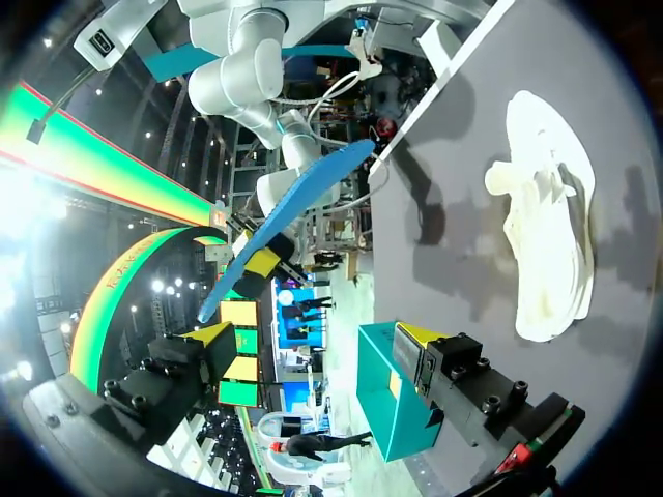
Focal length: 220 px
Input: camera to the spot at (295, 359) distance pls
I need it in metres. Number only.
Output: 6.566
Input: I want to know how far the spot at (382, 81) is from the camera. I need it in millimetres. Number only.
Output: 2099
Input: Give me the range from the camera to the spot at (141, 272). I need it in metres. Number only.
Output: 3.699
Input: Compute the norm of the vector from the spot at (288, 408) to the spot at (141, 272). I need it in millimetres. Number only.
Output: 5679
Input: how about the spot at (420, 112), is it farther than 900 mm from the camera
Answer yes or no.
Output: no
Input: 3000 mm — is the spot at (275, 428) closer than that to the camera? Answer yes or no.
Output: no
